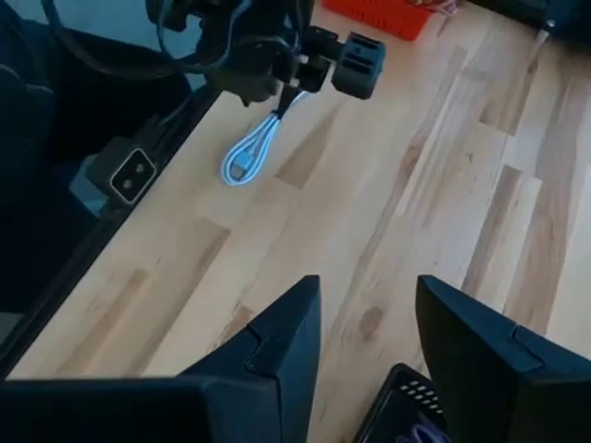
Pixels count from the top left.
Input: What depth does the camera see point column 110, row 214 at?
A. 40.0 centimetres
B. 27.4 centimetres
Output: A.
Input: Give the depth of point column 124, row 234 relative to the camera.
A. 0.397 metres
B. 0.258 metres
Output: A.
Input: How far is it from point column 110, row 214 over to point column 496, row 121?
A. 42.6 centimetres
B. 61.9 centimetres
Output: A.
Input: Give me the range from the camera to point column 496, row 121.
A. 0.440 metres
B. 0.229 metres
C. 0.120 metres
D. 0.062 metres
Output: A.
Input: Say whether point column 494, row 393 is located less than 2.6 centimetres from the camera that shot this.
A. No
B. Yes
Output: A.
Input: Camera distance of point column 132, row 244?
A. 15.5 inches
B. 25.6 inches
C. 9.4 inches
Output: A.
